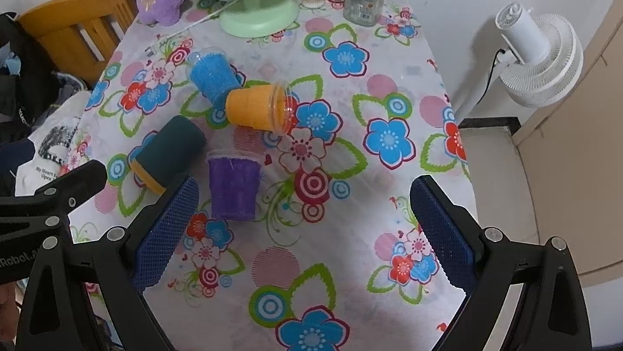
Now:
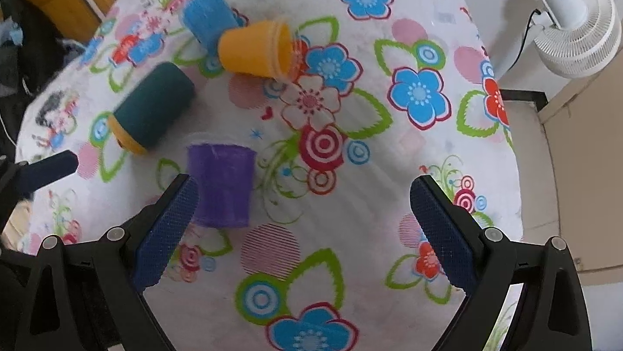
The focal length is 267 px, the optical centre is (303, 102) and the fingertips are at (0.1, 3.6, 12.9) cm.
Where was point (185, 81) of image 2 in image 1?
[198, 132]
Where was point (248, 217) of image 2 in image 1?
[256, 242]
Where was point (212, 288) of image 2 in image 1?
[229, 300]
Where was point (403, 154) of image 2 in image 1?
[376, 189]
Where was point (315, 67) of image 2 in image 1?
[304, 121]
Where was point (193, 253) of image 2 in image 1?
[211, 273]
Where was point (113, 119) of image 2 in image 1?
[137, 165]
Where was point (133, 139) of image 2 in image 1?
[156, 182]
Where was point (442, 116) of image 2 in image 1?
[407, 157]
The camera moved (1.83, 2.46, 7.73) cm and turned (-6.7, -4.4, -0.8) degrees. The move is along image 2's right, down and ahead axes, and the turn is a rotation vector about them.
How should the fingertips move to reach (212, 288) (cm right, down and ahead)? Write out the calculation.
Match in image 1: (229, 300)
Lens distortion: significant, but it mostly cancels in the depth
Corrected for the turn = (229, 300) rotated by (6.7, 4.4, 0.8) degrees = (253, 252)
Parallax in x = 253 - 212 = 41 px
Pixels from centre = 253 - 303 = -50 px
Depth = (focal length · move right - pixels from centre · move ahead) / parallax = (267 · 1.83 - (-50) · 7.73) / 41 = (488.61 - (-386.5)) / 41 = 875.11 / 41 = 21.3 cm
Right of the camera ≈ -9.3 cm
Down from the camera ≈ 19.0 cm
From the fingertips = (right, down, depth) - fingertips = (-9.3, 19.0, 21.3) - (0.1, 3.6, 12.9) = (-9.4, 15.4, 8.4) cm
Between the fingers? no
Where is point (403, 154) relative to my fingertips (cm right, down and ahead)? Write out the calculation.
Match in image 1: (376, 189)
Lens distortion: small
Corrected for the turn = (376, 189) rotated by (6.7, 4.4, 0.8) degrees = (395, 158)
Parallax in x = 395 - 403 = -8 px, too small to triangulate
Depth ≈ 26.9 cm
Right of the camera ≈ 10.7 cm
Down from the camera ≈ 5.6 cm
From the fingertips = (right, down, depth) - fingertips = (10.7, 5.6, 26.9) - (0.1, 3.6, 12.9) = (10.6, 2.0, 14.0) cm
Between the fingers? no
